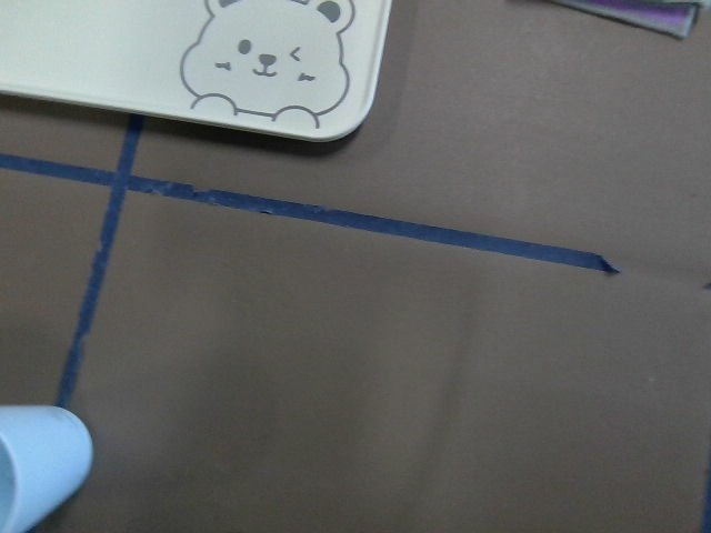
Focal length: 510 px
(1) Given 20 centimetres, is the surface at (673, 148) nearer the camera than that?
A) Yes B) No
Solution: B)
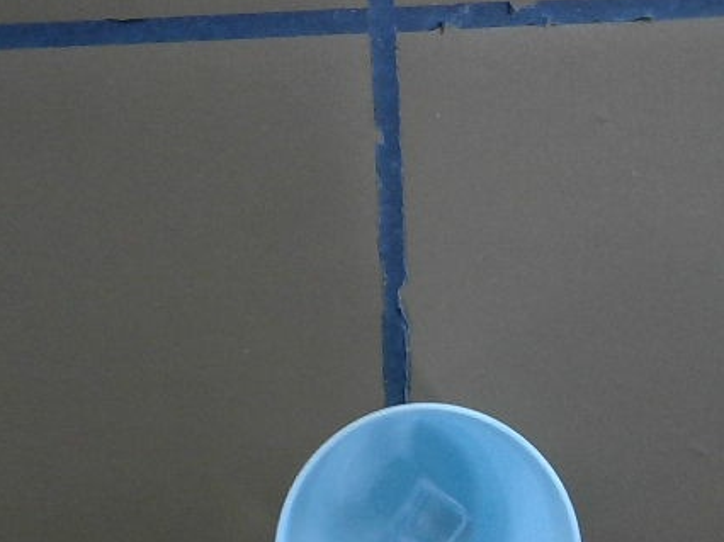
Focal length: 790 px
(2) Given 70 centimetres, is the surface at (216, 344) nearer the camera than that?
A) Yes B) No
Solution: A)
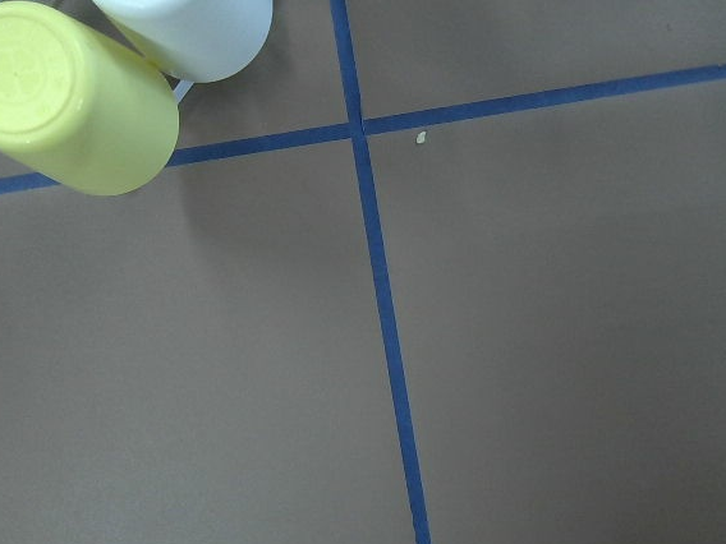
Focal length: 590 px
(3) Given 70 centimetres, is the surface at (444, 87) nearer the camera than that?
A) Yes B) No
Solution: A)
